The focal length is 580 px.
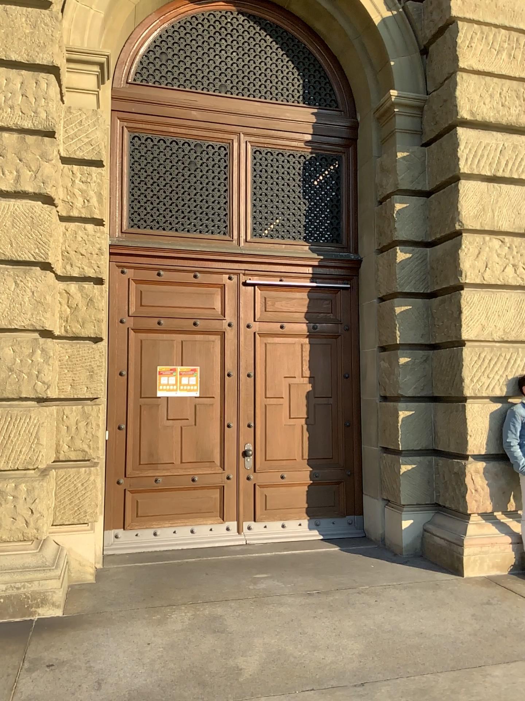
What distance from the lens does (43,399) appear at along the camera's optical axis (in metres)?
4.47

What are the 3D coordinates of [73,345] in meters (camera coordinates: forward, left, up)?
(4.87, 1.57, -0.02)

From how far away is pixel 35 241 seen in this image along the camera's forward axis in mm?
4488

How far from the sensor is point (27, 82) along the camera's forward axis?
4.53 m

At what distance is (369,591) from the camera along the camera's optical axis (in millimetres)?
4461

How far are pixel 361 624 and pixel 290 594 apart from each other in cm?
72

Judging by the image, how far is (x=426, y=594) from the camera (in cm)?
440

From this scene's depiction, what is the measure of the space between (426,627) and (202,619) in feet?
4.84

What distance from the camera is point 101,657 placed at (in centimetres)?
336

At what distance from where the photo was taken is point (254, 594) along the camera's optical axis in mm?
4379

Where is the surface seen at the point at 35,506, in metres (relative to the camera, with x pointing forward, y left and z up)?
(4.35, 1.69, -1.22)

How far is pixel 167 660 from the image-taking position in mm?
3314

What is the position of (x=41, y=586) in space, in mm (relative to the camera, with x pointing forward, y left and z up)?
(4012, 1523, -1678)

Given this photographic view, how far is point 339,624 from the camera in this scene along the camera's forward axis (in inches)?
150
